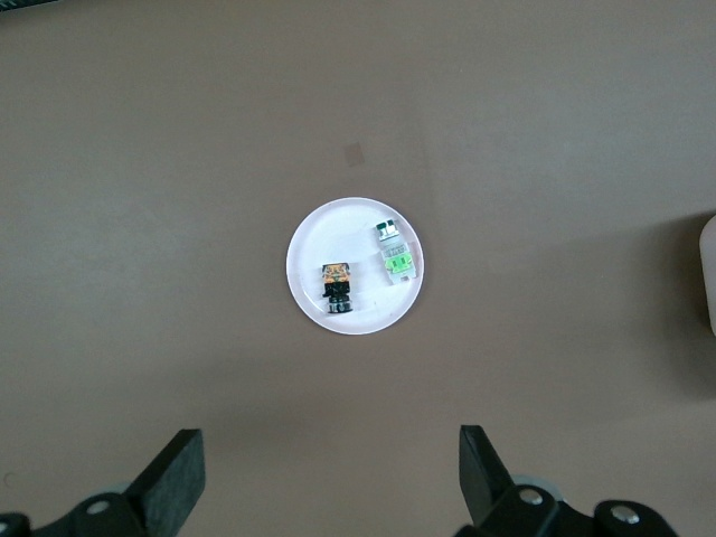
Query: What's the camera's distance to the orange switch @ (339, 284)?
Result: 22.8 in.
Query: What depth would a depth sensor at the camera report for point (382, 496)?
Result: 24.2 in.
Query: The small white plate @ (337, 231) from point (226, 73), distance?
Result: 10.4 in.
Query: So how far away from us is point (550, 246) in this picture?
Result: 23.1 in.
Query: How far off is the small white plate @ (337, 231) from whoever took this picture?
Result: 23.3 in.
